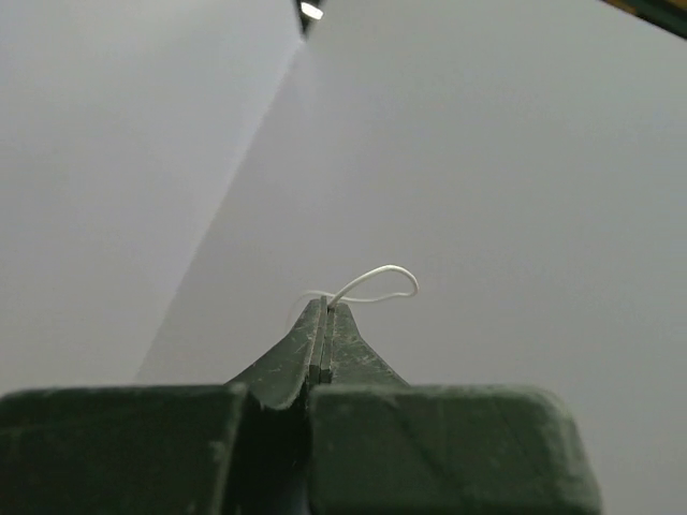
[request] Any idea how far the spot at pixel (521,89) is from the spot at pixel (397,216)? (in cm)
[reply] 29.4 cm
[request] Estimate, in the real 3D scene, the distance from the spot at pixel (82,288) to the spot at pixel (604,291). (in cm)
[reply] 76.5 cm
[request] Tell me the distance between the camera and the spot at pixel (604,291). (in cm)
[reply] 68.9 cm
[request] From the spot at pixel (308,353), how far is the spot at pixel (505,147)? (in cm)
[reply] 68.8 cm
